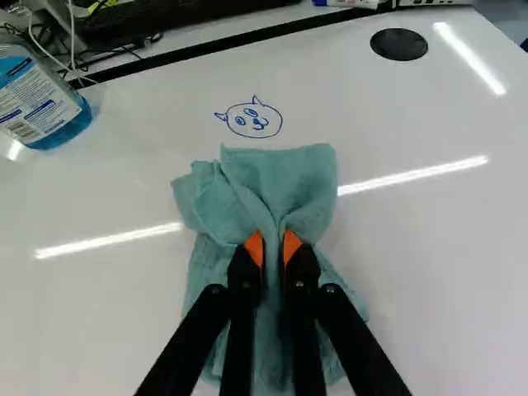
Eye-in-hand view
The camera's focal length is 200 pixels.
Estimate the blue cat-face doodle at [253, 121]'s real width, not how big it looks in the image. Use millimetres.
74
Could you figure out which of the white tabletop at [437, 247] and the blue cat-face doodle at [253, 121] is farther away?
blue cat-face doodle
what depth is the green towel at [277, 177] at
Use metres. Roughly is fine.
0.18
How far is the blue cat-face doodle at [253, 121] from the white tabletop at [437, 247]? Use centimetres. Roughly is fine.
27
